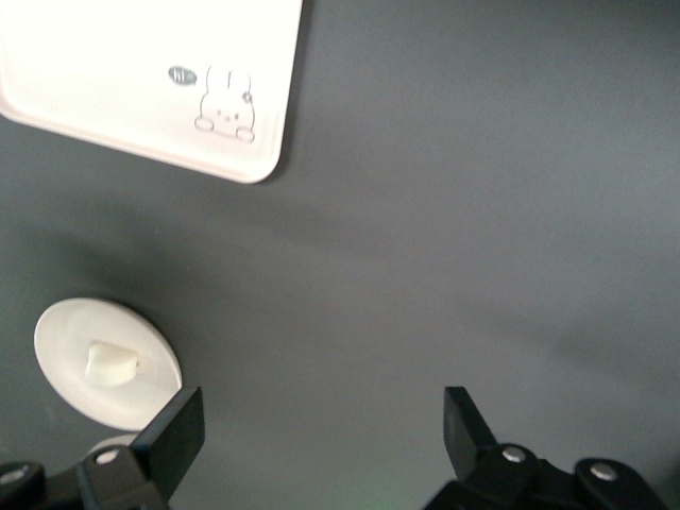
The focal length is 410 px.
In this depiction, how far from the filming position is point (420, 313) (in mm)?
426

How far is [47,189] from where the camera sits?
17.69 inches

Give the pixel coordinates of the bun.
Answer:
(111, 363)

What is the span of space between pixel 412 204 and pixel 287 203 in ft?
0.398

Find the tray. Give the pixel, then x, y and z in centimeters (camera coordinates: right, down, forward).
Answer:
(149, 75), at (-17.8, -16.6, 37.6)

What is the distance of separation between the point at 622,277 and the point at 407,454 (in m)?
0.318

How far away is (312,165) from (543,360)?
306 millimetres

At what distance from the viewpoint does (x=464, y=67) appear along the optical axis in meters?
0.328

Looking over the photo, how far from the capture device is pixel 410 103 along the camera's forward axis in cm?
34.6

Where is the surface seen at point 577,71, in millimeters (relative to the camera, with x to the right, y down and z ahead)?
(181, -143, 315)

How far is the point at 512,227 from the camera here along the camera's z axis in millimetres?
373

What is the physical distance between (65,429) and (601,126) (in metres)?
0.789

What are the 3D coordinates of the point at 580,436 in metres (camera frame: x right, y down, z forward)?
(0.264, 0.200, 0.452)

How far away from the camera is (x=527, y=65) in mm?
319

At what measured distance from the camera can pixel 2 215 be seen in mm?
476

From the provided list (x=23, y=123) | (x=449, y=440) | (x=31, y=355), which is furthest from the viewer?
(x=31, y=355)

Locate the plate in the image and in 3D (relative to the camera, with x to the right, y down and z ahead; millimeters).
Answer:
[64, 340], at (-360, 108, 526)

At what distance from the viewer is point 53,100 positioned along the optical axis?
1.320 ft

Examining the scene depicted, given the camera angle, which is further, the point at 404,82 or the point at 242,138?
the point at 242,138

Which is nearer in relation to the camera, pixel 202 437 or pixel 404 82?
pixel 202 437
